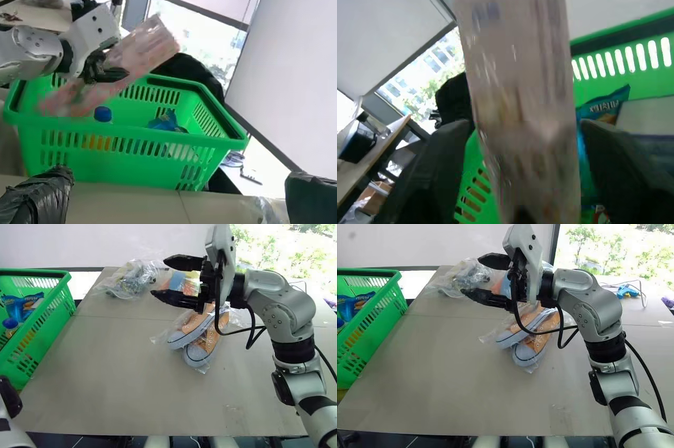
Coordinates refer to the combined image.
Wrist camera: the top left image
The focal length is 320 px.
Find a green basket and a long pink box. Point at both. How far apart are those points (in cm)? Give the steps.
Green basket: pixel (132, 151), depth ≈ 53.4 cm
Long pink box: pixel (132, 50), depth ≈ 50.1 cm
Difference in the image plane ≈ 15.7 cm
Depth difference = 53.4 - 50.1 = 3.3 cm
Distance = √(difference in the image plane² + depth difference²) = √(15.7² + 3.3²) = 16.0 cm
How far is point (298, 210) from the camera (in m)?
0.09
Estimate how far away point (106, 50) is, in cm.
49.3
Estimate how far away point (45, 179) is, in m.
0.09
